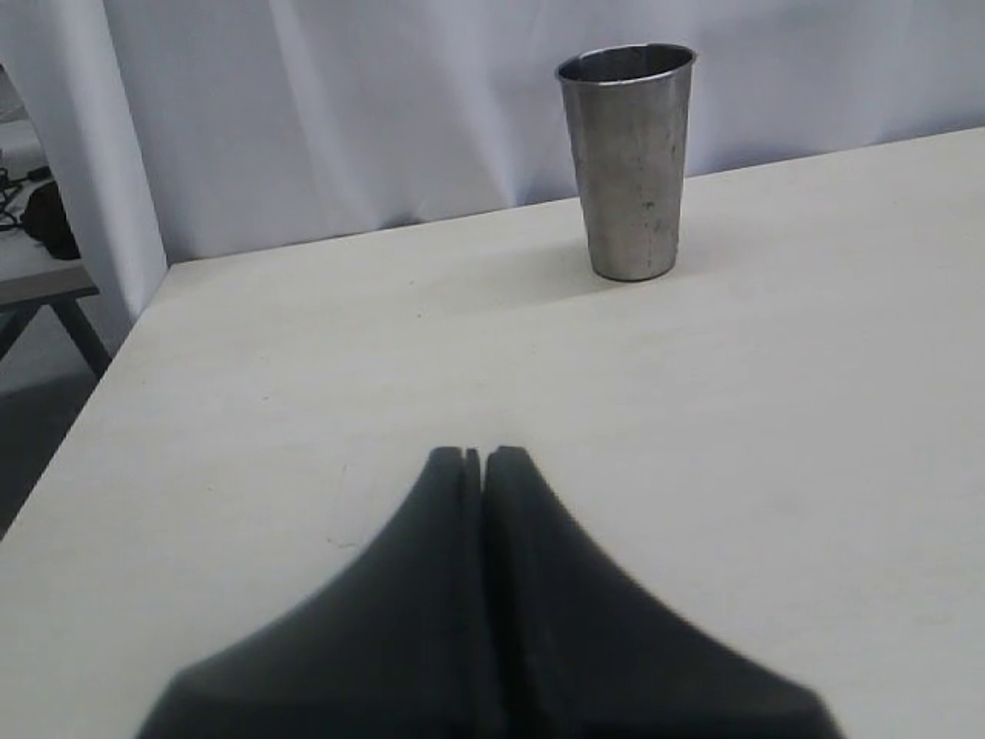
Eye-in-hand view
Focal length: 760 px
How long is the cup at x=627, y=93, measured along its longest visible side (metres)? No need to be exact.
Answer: My estimate is 0.16 metres.
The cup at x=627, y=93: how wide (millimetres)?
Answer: 72 millimetres or so.
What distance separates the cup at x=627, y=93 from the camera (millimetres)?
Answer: Roughly 458 millimetres from the viewpoint.
